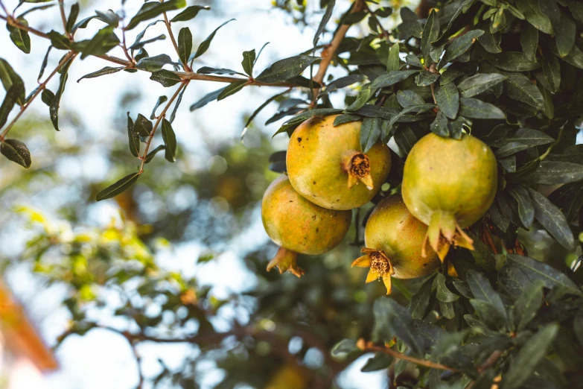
- How wide does the hand have to open to take the green pomegranate at pixel (449, 187), in mm? Answer in a sentence.
- It's about 67 millimetres across.
- Looking at the picture, what's the actual width of the pomegranate cluster, in mm? Tell me briefly.
- 185 millimetres
- Along whichever side is longest, how long is the green leaf at pixel (59, 95), in mm? Tell me briefly.
- Probably 55 millimetres.
